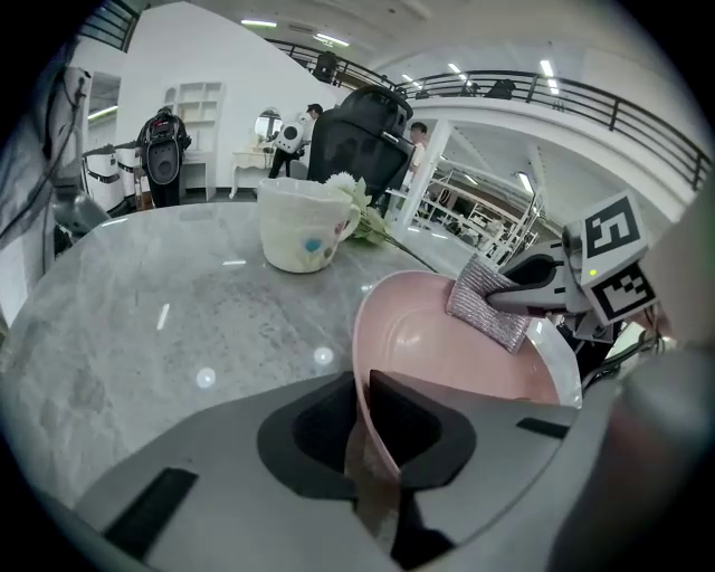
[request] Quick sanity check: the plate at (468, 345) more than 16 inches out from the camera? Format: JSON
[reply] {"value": false}
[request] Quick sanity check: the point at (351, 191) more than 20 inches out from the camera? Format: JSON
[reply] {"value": false}
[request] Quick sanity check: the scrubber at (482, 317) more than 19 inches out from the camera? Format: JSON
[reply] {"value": false}
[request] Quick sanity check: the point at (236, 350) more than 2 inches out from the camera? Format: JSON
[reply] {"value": true}
